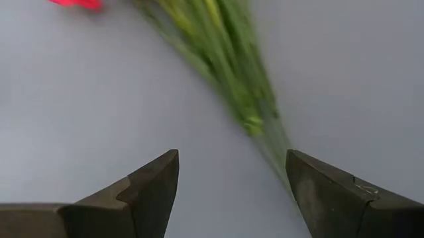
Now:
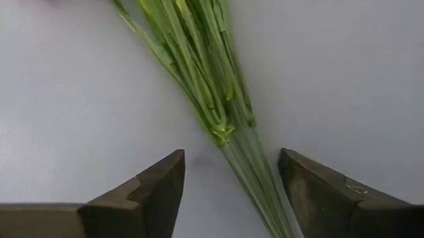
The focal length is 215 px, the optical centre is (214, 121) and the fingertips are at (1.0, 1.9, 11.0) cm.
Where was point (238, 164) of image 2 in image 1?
[269, 154]
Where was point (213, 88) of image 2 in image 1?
[243, 86]
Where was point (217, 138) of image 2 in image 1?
[249, 128]
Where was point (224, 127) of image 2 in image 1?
[254, 118]
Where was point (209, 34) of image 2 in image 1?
[239, 44]
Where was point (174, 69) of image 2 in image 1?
[210, 76]
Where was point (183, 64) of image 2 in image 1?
[221, 71]
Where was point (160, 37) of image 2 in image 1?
[197, 48]
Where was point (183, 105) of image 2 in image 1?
[217, 104]
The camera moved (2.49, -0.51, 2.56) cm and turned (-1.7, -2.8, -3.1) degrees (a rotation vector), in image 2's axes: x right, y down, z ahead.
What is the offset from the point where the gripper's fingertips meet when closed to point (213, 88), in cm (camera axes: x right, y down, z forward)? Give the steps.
In image 1: (243, 86)
Lens distortion: small
Without the rotation = (243, 86) rotated by (1.7, 2.8, 3.1) degrees = (256, 81)
Parallax in x = 256 - 213 = 43 px
Pixels from centre = 256 - 214 = 42 px
Depth = (focal length · move right - pixels from centre · move ahead) / parallax = (215 · 2.49 - 42 · 2.56) / 43 = (535.35 - 107.52) / 43 = 427.83 / 43 = 9.9 cm
Right of the camera = (x - centre x) · depth / focal length = (213 - 214) · 9.9 / 215 = 0.0 cm
Down from the camera = (y - centre y) · depth / focal length = (88 - 121) · 9.9 / 215 = -1.5 cm
Offset = (right, down, depth) - fingertips = (0.0, -1.5, 9.9) - (1.0, 1.9, 11.0) = (-1.0, -3.4, -1.1) cm
Would closing now pinch that exact spot? no
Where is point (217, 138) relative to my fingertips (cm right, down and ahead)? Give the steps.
In image 1: (249, 128)
Lens distortion: small
Without the rotation = (249, 128) rotated by (1.7, 2.8, 3.1) degrees = (260, 124)
Parallax in x = 260 - 217 = 43 px
Pixels from centre = 260 - 214 = 46 px
Depth = (focal length · move right - pixels from centre · move ahead) / parallax = (215 · 2.49 - 46 · 2.56) / 43 = (535.35 - 117.76) / 43 = 417.59 / 43 = 9.7 cm
Right of the camera = (x - centre x) · depth / focal length = (217 - 214) · 9.7 / 215 = 0.1 cm
Down from the camera = (y - centre y) · depth / focal length = (138 - 121) · 9.7 / 215 = 0.8 cm
Offset = (right, down, depth) - fingertips = (0.1, 0.8, 9.7) - (1.0, 1.9, 11.0) = (-0.9, -1.1, -1.3) cm
Would closing now pinch that exact spot? maybe
